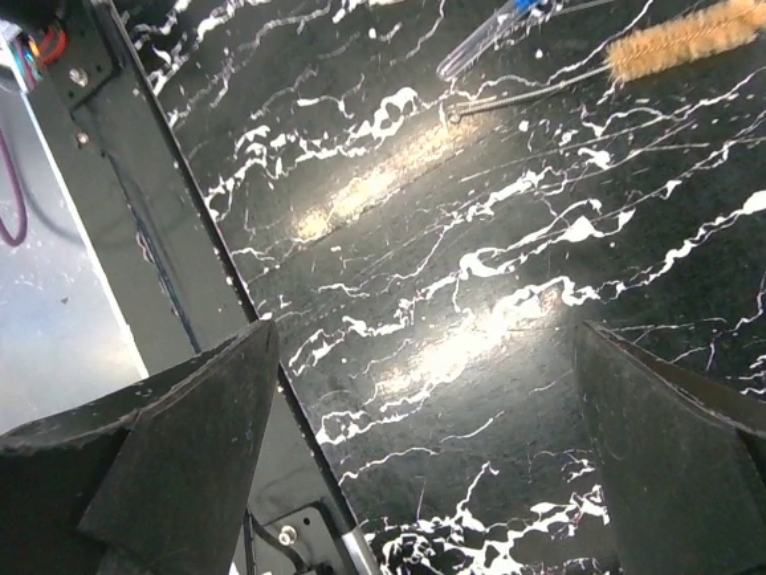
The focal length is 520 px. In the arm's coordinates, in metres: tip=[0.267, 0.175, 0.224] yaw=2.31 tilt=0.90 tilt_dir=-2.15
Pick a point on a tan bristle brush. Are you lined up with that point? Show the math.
Tan bristle brush: at (725, 25)
Going straight down, the gripper lands at: (522, 286)
Gap right in the image ≈ 0.120 m
Gap up in the image ≈ 0.152 m
Image right, in the arm's axes = (cos(yaw), sin(yaw)) = (cos(2.31), sin(2.31)) = (-0.674, 0.739)
Image up, in the arm's axes = (-sin(yaw), cos(yaw)) = (-0.739, -0.674)
Move = gap right · image right + gap up · image up = 0.120 · (-0.674, 0.739) + 0.152 · (-0.739, -0.674) = (-0.193, -0.014) m
Goal = tip + move = (0.267, 0.175) + (-0.193, -0.014) = (0.074, 0.161) m
Distance to move = √((-0.193)² + (-0.014)²) = 0.194 m
Lined up (within 0.02 m)? 0.194 ≥ 0.02, so no
